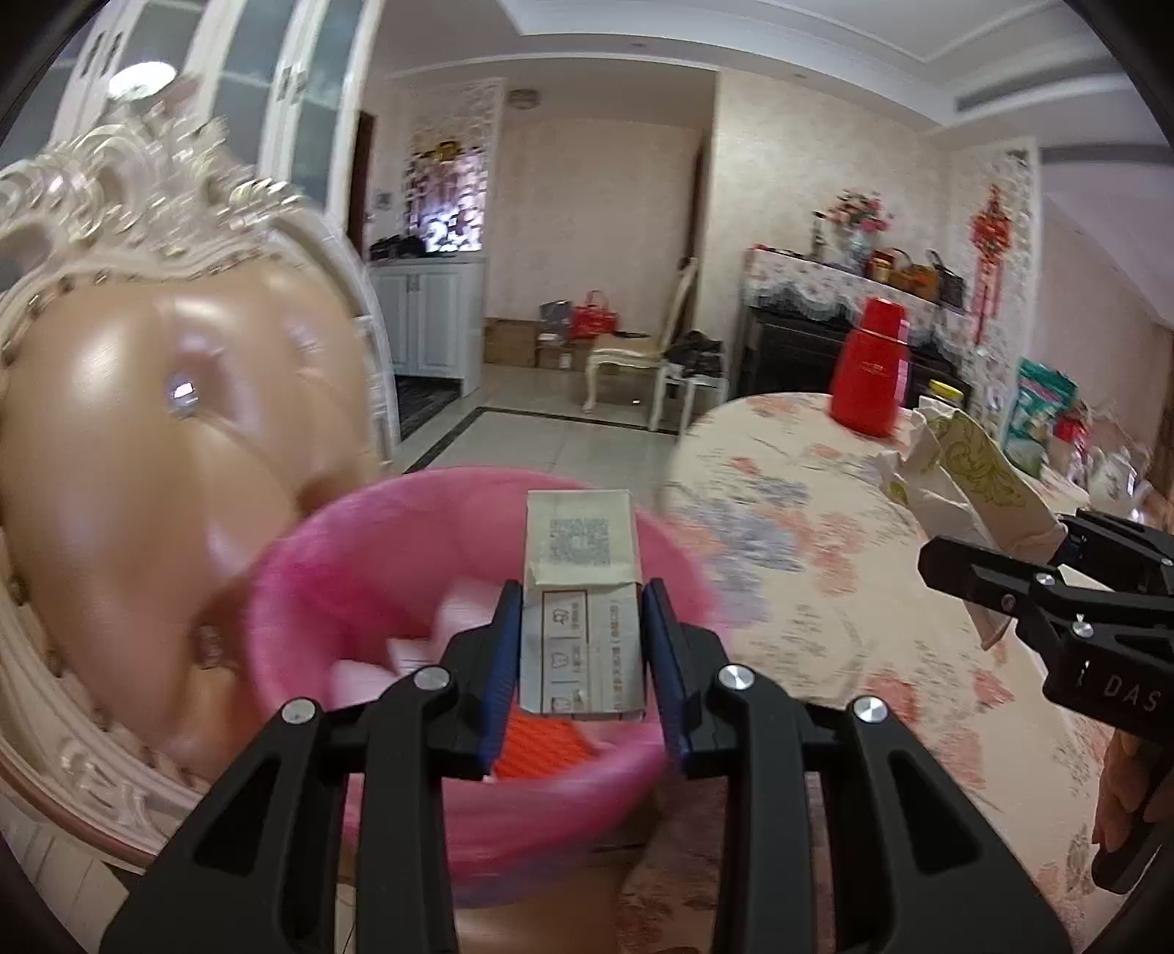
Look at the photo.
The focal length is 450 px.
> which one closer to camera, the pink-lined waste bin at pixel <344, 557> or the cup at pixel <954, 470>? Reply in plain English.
Closer: the cup
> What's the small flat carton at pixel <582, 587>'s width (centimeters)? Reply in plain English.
2.9 cm, roughly.
